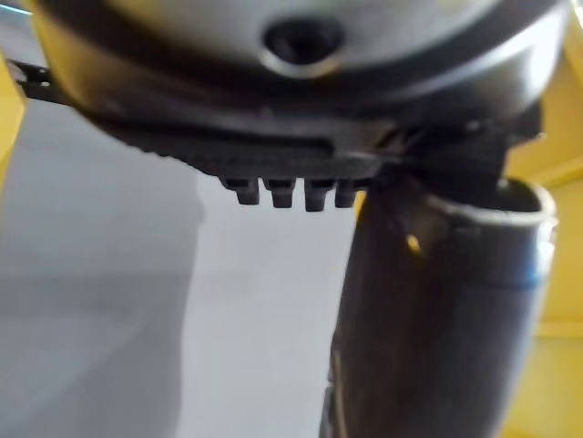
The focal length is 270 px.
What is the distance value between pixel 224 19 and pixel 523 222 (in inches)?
2.22

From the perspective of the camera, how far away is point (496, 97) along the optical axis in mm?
48

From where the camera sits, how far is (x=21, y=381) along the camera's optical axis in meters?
0.179

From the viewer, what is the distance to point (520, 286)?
42mm

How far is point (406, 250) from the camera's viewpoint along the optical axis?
0.050 m

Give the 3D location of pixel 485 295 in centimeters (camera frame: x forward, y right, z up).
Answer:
(4.3, 2.9, -1.0)

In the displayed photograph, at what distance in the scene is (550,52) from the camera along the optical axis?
0.138 feet

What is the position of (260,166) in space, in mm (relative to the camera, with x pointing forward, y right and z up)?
(56, -9, 14)

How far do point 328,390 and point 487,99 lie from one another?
76mm

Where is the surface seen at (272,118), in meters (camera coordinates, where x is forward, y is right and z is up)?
(0.044, -0.005, 0.019)

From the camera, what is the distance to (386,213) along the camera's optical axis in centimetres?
5.5

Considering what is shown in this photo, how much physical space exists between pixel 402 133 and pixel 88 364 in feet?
0.837

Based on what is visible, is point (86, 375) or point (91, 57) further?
point (86, 375)

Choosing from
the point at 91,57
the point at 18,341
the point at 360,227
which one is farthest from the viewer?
the point at 18,341

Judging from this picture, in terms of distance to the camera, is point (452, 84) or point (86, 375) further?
point (86, 375)

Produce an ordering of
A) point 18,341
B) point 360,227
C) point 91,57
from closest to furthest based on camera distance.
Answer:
point 91,57 < point 360,227 < point 18,341

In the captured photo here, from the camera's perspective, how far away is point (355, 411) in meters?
0.062

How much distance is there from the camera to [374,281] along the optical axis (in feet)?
0.179

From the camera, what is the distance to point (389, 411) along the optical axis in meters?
0.056

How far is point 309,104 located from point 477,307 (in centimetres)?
4.2

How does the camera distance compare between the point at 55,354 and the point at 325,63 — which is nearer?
the point at 325,63

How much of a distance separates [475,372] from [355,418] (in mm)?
31
